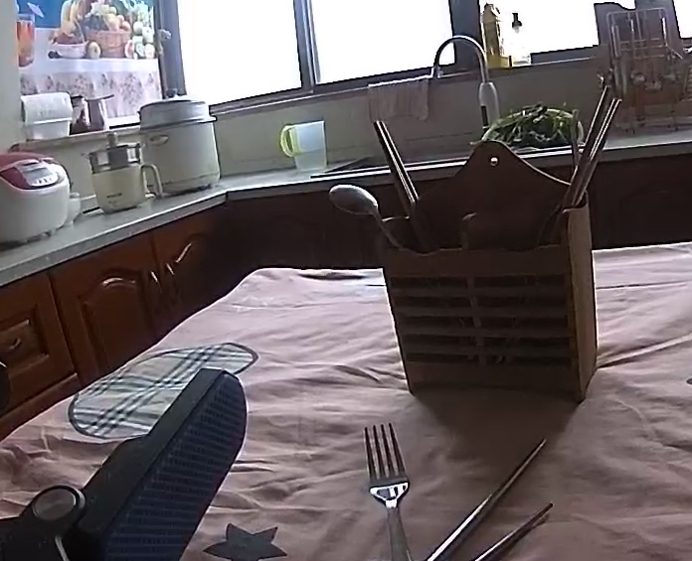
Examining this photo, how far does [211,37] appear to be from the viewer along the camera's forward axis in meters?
2.562

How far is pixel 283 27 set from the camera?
2.413m

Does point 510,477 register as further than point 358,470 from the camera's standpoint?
No

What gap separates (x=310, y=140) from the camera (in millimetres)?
2051

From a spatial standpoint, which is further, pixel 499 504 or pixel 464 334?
pixel 464 334

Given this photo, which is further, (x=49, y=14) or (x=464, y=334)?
(x=49, y=14)

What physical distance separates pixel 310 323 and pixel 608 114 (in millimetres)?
394

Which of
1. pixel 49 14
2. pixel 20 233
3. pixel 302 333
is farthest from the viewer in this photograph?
pixel 49 14

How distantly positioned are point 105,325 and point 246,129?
1.259 metres

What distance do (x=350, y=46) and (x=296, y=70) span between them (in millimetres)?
254

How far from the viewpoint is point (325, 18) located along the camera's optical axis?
92.48 inches

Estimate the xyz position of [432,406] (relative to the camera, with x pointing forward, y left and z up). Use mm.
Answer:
(453, -62, -95)

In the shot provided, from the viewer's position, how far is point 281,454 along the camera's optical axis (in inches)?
16.65

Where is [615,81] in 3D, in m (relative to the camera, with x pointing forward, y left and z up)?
(1.641, -0.800, 0.595)

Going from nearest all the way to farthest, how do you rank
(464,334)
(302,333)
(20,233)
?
1. (464,334)
2. (302,333)
3. (20,233)

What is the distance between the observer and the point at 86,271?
132.8cm

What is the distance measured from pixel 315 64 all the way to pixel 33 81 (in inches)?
45.37

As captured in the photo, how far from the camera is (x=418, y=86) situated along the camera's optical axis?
2.048 meters

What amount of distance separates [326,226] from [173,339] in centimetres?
107.0

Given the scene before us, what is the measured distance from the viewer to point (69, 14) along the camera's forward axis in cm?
203.2

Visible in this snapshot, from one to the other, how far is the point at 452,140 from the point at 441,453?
5.845 feet

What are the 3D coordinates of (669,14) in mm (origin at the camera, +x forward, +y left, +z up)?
(1585, -989, 830)

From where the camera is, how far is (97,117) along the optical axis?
208.6 centimetres
